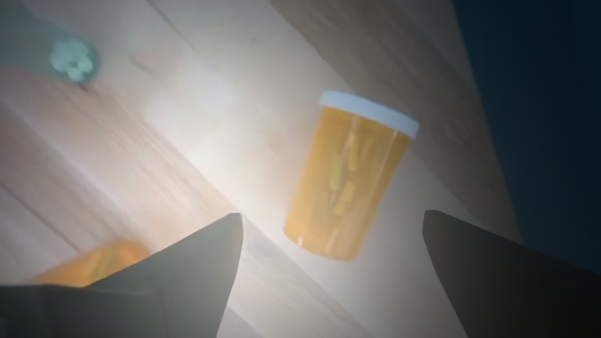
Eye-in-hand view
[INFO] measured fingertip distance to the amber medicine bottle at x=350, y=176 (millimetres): 27
